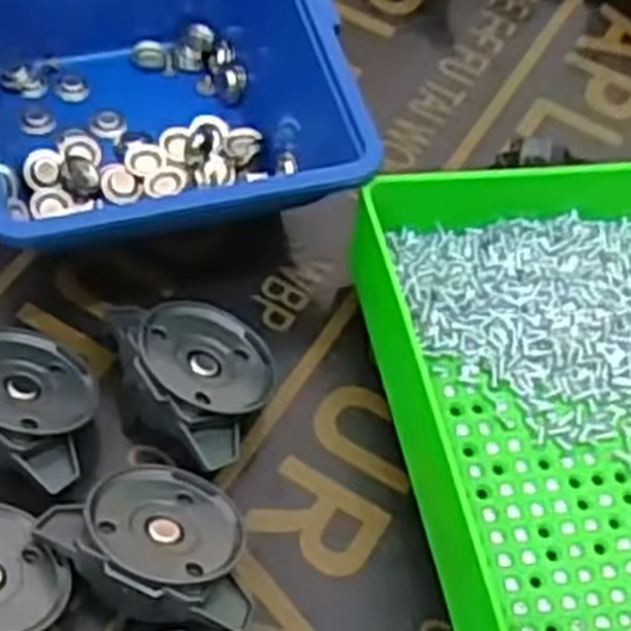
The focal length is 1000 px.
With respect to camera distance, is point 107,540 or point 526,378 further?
point 526,378

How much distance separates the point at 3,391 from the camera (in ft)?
0.892

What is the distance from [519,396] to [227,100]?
0.157 m

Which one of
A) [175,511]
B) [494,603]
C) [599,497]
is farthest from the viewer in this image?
[599,497]

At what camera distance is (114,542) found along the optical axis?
0.810 feet

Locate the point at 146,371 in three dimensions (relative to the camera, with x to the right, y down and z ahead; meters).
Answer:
(-0.048, 0.016, 0.280)

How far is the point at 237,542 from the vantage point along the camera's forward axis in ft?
0.851

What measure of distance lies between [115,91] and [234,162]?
0.195 ft

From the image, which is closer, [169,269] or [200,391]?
[200,391]

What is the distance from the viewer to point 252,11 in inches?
15.79

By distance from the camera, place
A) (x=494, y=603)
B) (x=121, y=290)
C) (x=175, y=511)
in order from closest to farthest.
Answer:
(x=494, y=603) < (x=175, y=511) < (x=121, y=290)

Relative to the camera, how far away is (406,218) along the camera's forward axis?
33.7cm

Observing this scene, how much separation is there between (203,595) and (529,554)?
3.68 inches

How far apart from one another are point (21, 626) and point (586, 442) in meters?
0.171

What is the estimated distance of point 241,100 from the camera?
38.0cm

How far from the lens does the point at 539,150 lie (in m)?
0.386

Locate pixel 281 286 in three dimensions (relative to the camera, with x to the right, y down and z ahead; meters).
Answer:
(-0.012, -0.009, 0.338)

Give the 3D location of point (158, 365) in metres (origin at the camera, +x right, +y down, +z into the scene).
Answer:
(-0.045, 0.014, 0.282)

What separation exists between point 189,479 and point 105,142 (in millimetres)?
141

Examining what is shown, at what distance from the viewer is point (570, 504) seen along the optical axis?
29.0 cm

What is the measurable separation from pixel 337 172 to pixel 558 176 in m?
0.084

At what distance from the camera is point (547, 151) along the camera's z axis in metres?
0.386

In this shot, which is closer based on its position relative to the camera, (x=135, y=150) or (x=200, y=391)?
(x=200, y=391)
